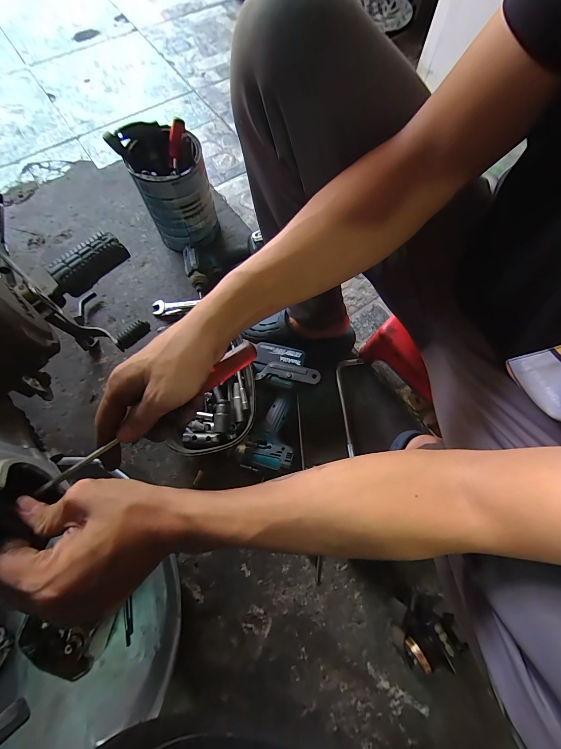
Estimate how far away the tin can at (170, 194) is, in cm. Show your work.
Endpoints: (190, 132), (176, 252)
Real size ~ 27.3 cm
Size in the image = sqrt((190 - 176)**2 + (252 - 132)**2) = 121 px
Focal length ~ 300 px
Depth = focal length * real size / size in the image = 300 * 27.3 / 121 = 67.7 cm
